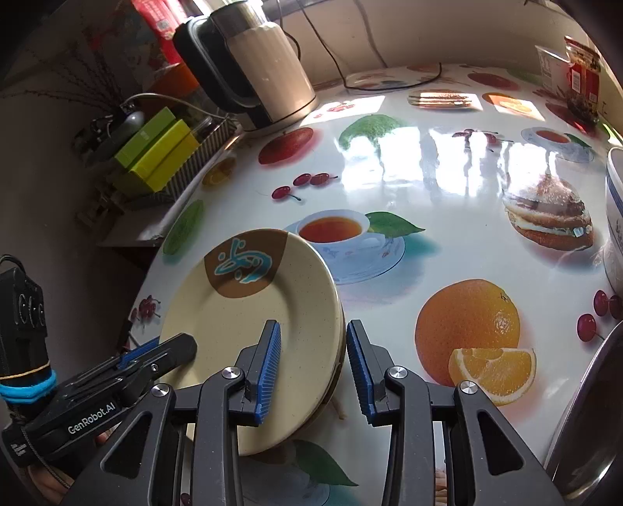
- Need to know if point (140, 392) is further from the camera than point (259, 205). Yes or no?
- no
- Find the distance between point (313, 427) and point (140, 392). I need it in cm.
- I'd say 10.0cm.
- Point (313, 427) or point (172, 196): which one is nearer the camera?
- That's point (313, 427).
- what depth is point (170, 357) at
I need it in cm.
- 12.7cm, roughly.
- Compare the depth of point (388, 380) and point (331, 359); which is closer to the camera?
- Point (388, 380), I think.
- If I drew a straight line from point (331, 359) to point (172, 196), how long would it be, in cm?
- approx 39.8cm
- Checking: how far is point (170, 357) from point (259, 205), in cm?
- Close to 16.9cm.
